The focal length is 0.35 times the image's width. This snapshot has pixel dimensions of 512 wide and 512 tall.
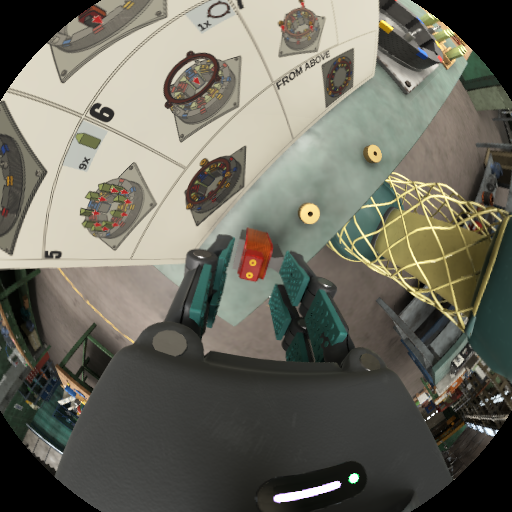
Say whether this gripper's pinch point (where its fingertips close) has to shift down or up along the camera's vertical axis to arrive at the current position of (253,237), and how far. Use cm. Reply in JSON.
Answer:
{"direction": "up", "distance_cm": 3.8}

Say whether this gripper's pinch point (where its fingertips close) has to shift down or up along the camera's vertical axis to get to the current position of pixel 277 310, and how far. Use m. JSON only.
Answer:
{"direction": "down", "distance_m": 0.020}

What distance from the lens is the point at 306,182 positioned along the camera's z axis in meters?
0.21

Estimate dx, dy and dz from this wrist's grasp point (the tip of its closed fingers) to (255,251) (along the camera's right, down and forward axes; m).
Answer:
(0.001, -0.024, 0.033)

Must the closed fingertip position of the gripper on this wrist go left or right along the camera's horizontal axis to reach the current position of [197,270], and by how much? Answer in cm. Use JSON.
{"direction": "left", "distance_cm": 2.2}

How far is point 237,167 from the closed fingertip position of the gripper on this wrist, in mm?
112

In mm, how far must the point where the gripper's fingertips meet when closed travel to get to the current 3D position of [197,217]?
99

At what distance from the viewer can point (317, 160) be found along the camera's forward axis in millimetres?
198

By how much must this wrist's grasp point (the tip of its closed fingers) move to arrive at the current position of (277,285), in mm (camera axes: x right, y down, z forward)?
(19, 5, 18)

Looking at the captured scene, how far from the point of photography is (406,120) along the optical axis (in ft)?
0.54

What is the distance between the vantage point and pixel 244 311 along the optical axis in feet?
0.89

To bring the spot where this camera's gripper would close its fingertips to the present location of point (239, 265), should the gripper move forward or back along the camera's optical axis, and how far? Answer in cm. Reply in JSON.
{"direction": "forward", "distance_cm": 4.4}

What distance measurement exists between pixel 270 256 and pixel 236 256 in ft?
0.11

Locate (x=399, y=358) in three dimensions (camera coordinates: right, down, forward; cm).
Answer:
(214.6, 153.3, 177.7)

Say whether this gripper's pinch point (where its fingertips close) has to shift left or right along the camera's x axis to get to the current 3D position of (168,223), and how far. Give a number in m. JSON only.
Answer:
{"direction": "left", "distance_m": 0.080}

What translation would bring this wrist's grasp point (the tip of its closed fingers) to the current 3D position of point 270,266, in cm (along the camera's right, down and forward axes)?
(1.6, -0.9, 5.3)

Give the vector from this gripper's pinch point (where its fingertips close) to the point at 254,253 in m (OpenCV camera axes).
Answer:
(0.001, -0.022, 0.027)

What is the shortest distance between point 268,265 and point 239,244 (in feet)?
0.12

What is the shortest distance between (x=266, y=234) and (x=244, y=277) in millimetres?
73

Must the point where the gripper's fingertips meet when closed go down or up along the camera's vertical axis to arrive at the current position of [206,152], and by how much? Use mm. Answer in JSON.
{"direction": "up", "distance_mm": 100}
